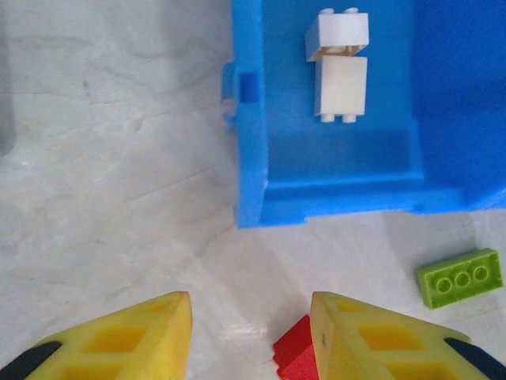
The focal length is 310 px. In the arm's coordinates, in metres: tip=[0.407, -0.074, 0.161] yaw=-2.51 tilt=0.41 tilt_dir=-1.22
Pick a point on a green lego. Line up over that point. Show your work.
Green lego: pixel (457, 279)
Going straight down, the gripper lands at: (227, 226)
Error right in the image ≈ 0.185 m
Error up in the image ≈ -0.047 m
Image right, in the arm's axes = (cos(yaw), sin(yaw)) = (cos(-2.51), sin(-2.51)) = (-0.807, -0.590)
Image up, in the arm's axes = (-sin(yaw), cos(yaw)) = (0.590, -0.807)
Move = error right × image right + error up × image up = 0.185 × (-0.807, -0.590) + (-0.047) × (0.590, -0.807) = (-0.177, -0.071) m
Target = tip + move = (0.407, -0.074) + (-0.177, -0.071) = (0.230, -0.145) m
Distance to move = √((-0.177)² + (-0.071)²) = 0.191 m
Lined up to begin with (within 0.02 m)? 0.191 ≥ 0.02, so no
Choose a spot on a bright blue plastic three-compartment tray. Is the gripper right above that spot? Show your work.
Bright blue plastic three-compartment tray: pixel (424, 152)
Going straight down, the gripper lands at: (227, 226)
Error right in the image ≈ 0.143 m
Error up in the image ≈ 0.054 m
Image right, in the arm's axes = (cos(yaw), sin(yaw)) = (cos(-2.51), sin(-2.51)) = (-0.807, -0.590)
Image up, in the arm's axes = (-sin(yaw), cos(yaw)) = (0.590, -0.807)
Move = error right × image right + error up × image up = 0.143 × (-0.807, -0.590) + 0.054 × (0.590, -0.807) = (-0.084, -0.128) m
Target = tip + move = (0.407, -0.074) + (-0.084, -0.128) = (0.323, -0.202) m
Distance to move = √((-0.084)² + (-0.128)²) = 0.153 m
Lined up (within 0.02 m)? 0.153 ≥ 0.02, so no
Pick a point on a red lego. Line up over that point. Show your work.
Red lego: pixel (294, 358)
Going straight down, the gripper lands at: (227, 226)
Error right in the image ≈ 0.045 m
Error up in the image ≈ -0.091 m
Image right, in the arm's axes = (cos(yaw), sin(yaw)) = (cos(-2.51), sin(-2.51)) = (-0.807, -0.590)
Image up, in the arm's axes = (-sin(yaw), cos(yaw)) = (0.590, -0.807)
Move = error right × image right + error up × image up = 0.045 × (-0.807, -0.590) + (-0.091) × (0.590, -0.807) = (-0.090, 0.047) m
Target = tip + move = (0.407, -0.074) + (-0.090, 0.047) = (0.317, -0.027) m
Distance to move = √((-0.090)² + 0.047²) = 0.102 m
Lined up to begin with (within 0.02 m)? 0.102 ≥ 0.02, so no
